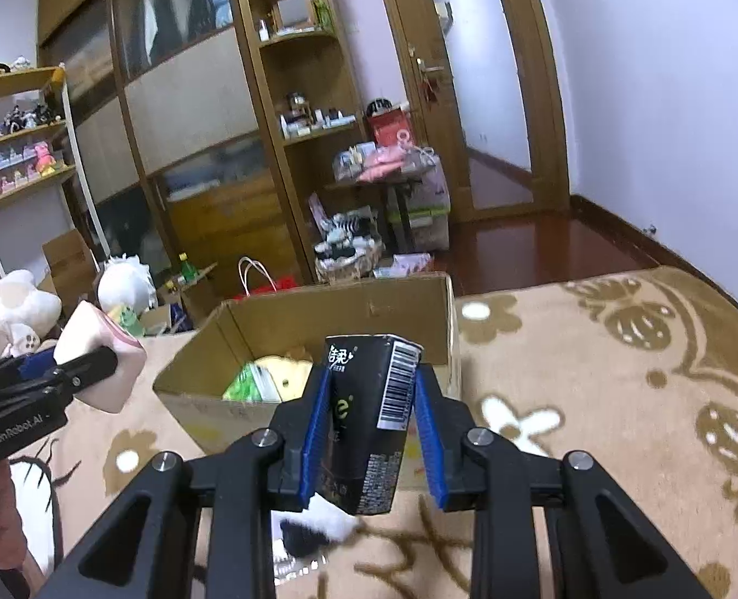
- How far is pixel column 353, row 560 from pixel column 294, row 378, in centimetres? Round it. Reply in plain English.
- A straight line from pixel column 353, row 560 to pixel column 294, row 378 would be 17 centimetres long.
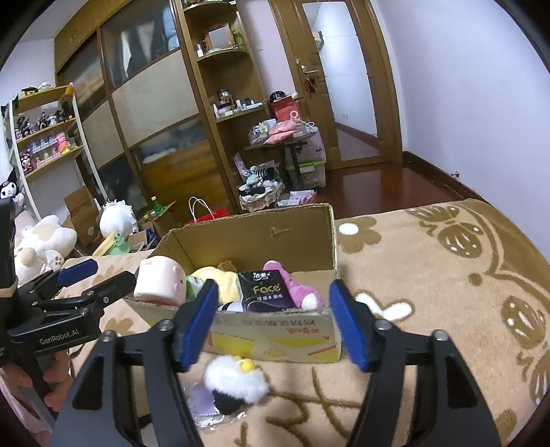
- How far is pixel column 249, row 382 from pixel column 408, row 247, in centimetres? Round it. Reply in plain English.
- A straight line from pixel column 249, row 382 to pixel column 408, row 247 would be 28 centimetres long.
